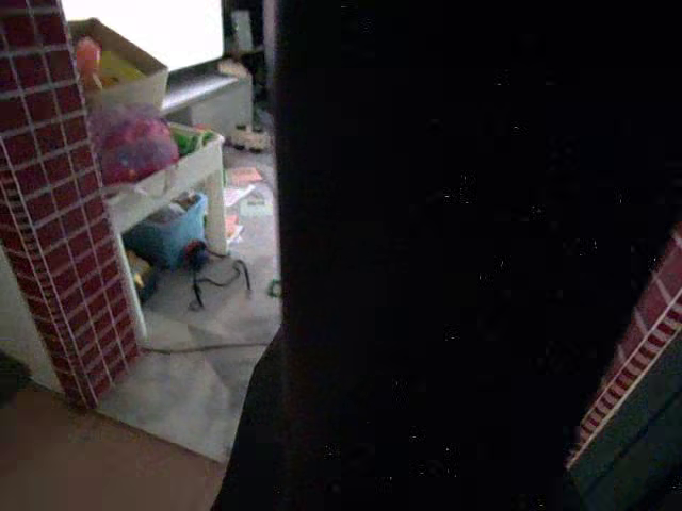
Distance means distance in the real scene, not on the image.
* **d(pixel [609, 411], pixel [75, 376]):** 92 cm
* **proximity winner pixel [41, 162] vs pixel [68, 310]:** pixel [41, 162]
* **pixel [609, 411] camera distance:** 53 cm
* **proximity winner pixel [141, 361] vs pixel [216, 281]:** pixel [141, 361]
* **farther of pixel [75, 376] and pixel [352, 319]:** pixel [75, 376]
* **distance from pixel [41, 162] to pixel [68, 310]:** 28 cm
